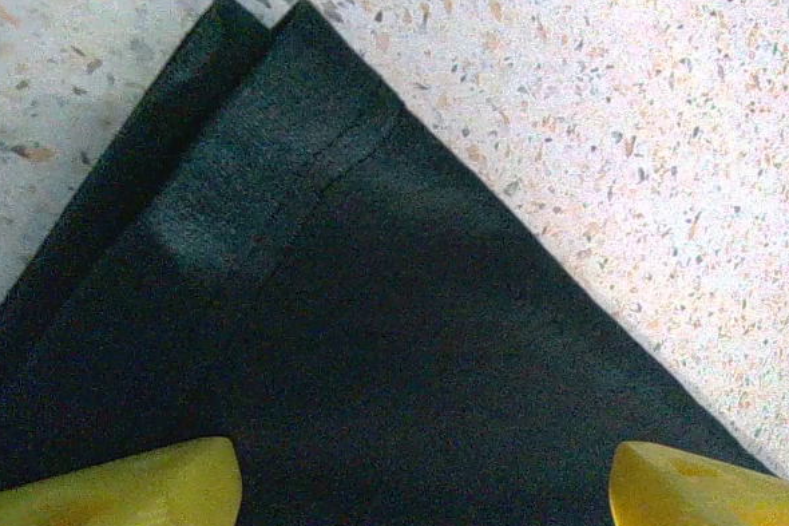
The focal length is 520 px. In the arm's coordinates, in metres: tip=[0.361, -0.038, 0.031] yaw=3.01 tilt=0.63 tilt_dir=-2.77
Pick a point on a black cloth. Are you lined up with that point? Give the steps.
Black cloth: pixel (277, 273)
Where the gripper would land if lowered straight down: (370, 424)
Offset right in the picture ≈ -0.018 m
Offset up in the picture ≈ 0.034 m
Picture right, in the arm's axes = (cos(yaw), sin(yaw)) = (cos(3.01), sin(3.01)) = (-0.991, 0.131)
Picture up, in the arm's axes = (-sin(yaw), cos(yaw)) = (-0.131, -0.991)
Move = offset right · picture right + offset up · picture up = -0.018 · (-0.991, 0.131) + 0.034 · (-0.131, -0.991) = (0.013, -0.036) m
Goal = tip + move = (0.361, -0.038) + (0.013, -0.036) = (0.374, -0.074) m
Distance to move = √(0.013² + (-0.036)²) = 0.038 m
Lined up (within 0.02 m)? 0.038 ≥ 0.02, so no
